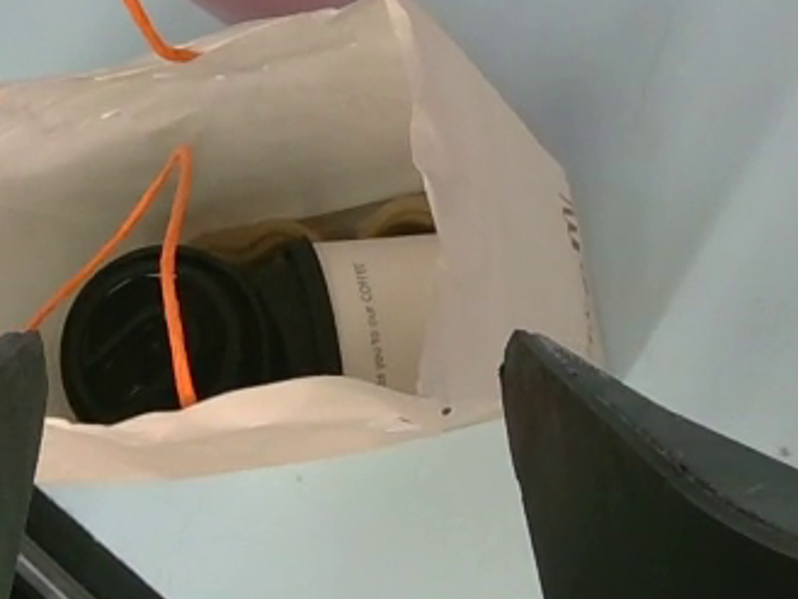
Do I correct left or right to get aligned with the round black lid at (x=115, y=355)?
left
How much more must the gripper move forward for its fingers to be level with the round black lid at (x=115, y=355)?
~12.5 cm
